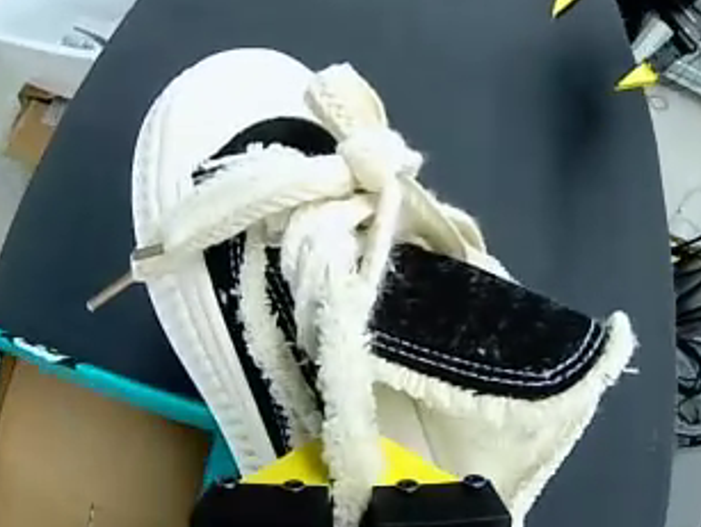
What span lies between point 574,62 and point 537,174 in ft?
0.70

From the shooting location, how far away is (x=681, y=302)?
1137 millimetres

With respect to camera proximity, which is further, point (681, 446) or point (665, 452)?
point (681, 446)

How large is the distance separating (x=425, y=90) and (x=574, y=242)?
22.9cm

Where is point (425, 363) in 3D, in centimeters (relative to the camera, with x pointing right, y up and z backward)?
(1.8, -2.4, -11.2)

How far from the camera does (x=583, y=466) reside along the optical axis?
0.38 metres

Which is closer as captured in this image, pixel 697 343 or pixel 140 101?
pixel 140 101

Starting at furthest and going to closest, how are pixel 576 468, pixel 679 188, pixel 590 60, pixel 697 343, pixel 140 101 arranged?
pixel 679 188 → pixel 697 343 → pixel 590 60 → pixel 140 101 → pixel 576 468

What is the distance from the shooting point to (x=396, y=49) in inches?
20.57

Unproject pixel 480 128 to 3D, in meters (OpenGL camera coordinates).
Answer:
(0.140, 0.145, -0.493)

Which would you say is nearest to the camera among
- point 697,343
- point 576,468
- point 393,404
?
point 393,404

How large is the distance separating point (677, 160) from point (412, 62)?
1597mm

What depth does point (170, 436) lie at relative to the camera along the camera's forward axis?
0.35 metres

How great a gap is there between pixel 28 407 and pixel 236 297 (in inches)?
13.69

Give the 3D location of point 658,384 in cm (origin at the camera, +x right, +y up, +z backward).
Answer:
(31.9, -12.6, -41.6)

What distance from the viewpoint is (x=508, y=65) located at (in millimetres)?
536

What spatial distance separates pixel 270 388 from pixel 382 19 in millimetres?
532

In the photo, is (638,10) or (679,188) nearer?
(638,10)

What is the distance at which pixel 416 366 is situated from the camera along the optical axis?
111 mm

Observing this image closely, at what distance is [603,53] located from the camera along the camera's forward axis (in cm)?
57.6

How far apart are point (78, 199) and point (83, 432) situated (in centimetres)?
22.2

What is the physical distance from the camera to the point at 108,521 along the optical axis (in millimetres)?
319

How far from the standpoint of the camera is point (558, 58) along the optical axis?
1.822 feet
